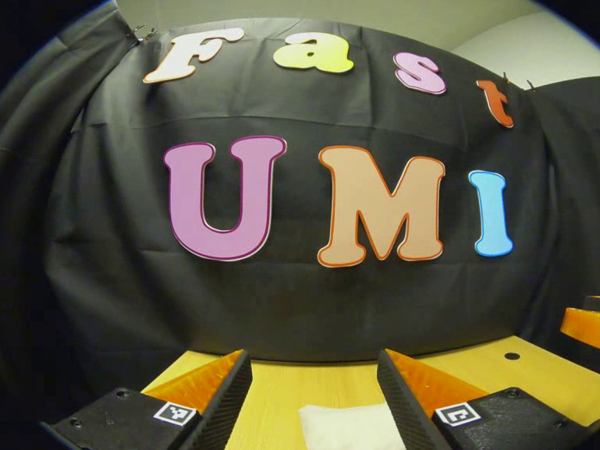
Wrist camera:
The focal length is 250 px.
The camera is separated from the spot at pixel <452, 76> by 589 millimetres.
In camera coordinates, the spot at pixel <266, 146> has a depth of 535 millimetres.
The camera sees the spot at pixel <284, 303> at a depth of 556 millimetres.
